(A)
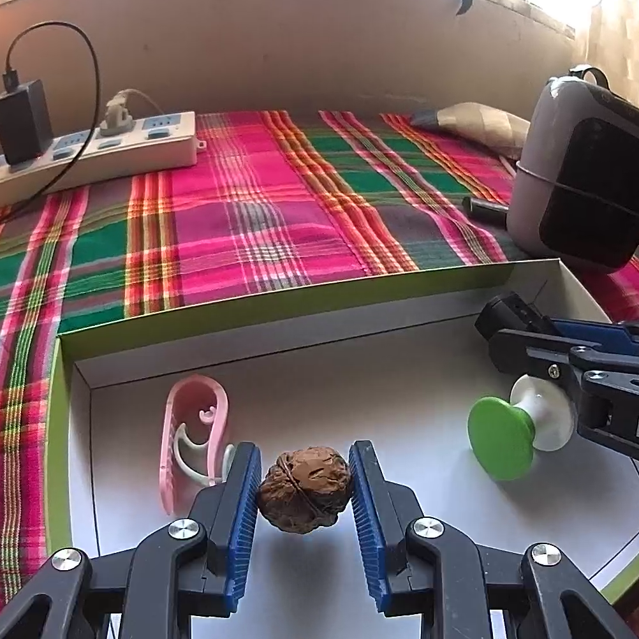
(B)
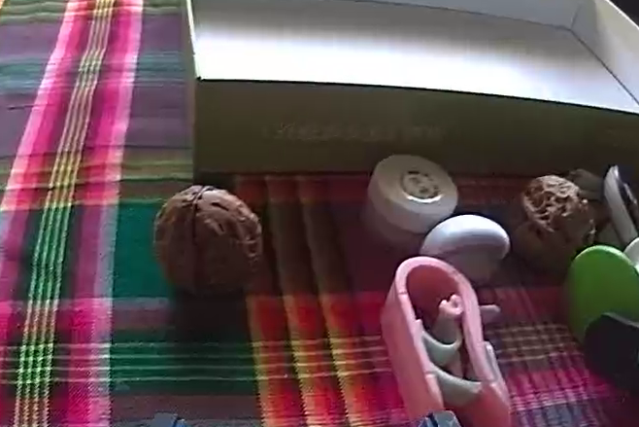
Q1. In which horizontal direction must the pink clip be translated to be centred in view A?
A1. right

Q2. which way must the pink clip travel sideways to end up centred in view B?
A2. left

